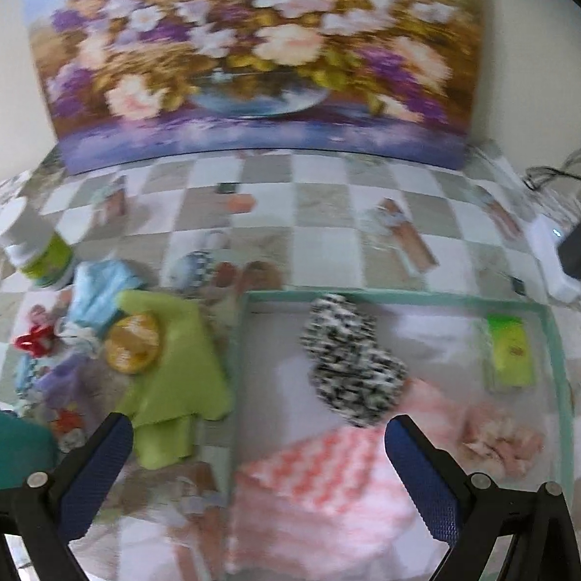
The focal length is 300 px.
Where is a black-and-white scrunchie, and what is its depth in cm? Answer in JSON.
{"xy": [348, 364], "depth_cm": 19.3}
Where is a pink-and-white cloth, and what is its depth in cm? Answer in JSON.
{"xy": [319, 492], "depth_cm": 16.7}
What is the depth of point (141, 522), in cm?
18.6
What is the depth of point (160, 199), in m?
0.324
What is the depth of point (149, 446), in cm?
20.9
